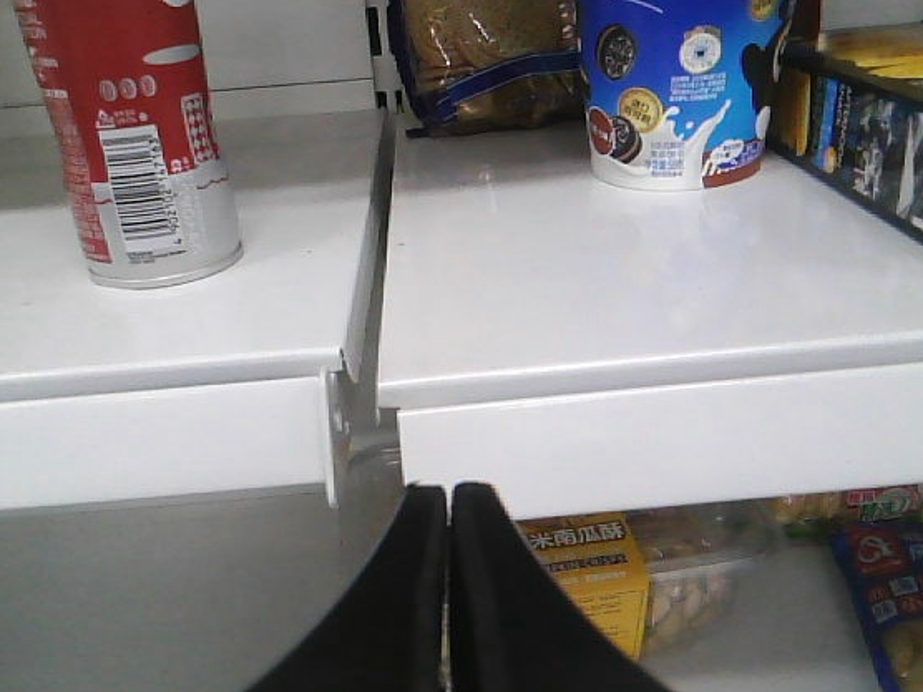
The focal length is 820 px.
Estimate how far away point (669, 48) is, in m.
0.291
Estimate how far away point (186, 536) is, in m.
0.628
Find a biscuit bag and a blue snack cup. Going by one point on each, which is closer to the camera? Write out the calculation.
Biscuit bag: pixel (480, 34), depth ≈ 41.1 cm
Blue snack cup: pixel (688, 73), depth ≈ 29.3 cm
Compare the depths: 29.3 < 41.1
Closer to the camera: blue snack cup
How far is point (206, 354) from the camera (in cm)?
22.2
